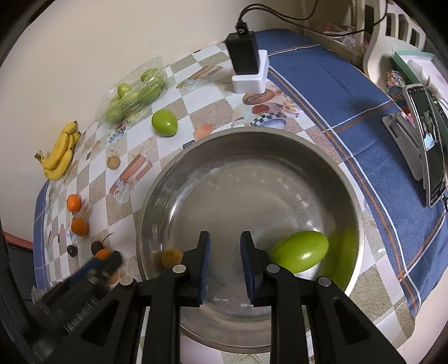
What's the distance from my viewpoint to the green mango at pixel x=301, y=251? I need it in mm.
I'd estimate 126 mm.
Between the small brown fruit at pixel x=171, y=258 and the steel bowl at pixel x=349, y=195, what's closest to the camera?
It looks like the steel bowl is nearer.
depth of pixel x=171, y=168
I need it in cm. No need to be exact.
The depth is 20 cm.
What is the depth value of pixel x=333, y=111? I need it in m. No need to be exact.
Its depth is about 0.19 m.
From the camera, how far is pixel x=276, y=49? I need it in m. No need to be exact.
It's about 0.27 m away.
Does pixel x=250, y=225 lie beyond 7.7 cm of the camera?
Yep
